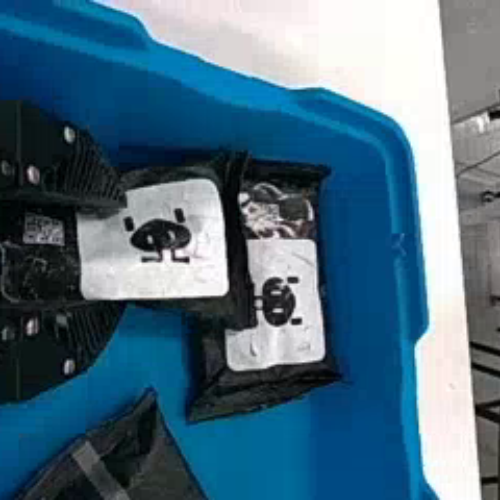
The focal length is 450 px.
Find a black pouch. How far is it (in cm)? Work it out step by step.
Position in the image: (265, 363)
Endpoints: (263, 161), (263, 407)
Span in pixels = 407 − 161 = 246 px
True span ≈ 13.1 cm
Depth = focal length × true span ÷ span in pixels = 450 × 13.1 ÷ 246 = 24.0 cm
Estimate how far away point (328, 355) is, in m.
0.255
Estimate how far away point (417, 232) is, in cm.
25.1
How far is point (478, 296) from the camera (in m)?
1.930
